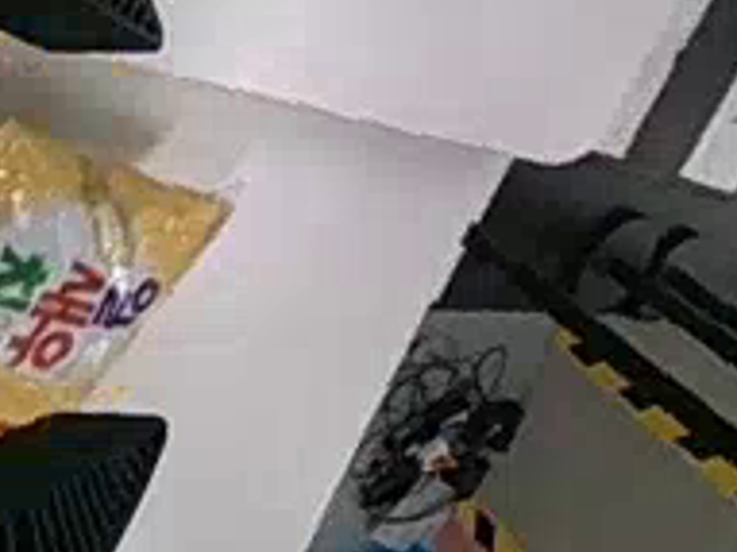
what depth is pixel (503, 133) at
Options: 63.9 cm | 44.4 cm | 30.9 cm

44.4 cm

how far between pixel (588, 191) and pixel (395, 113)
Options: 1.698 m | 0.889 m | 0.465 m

1.698 m

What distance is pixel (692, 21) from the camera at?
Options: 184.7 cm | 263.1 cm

184.7 cm

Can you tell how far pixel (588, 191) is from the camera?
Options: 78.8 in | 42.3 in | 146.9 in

78.8 in

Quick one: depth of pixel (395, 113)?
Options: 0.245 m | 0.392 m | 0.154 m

0.392 m

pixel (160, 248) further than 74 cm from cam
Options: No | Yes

No

